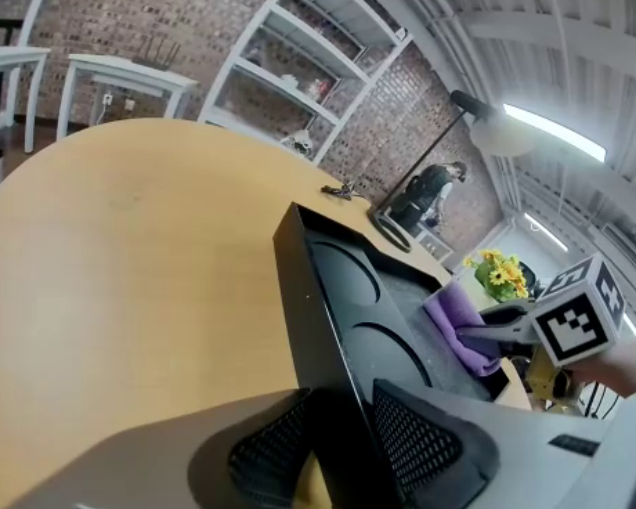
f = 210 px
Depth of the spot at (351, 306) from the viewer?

15.5cm

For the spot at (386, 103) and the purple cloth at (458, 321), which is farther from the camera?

The spot at (386, 103)

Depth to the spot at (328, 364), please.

10.8cm

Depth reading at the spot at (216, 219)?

20.4cm

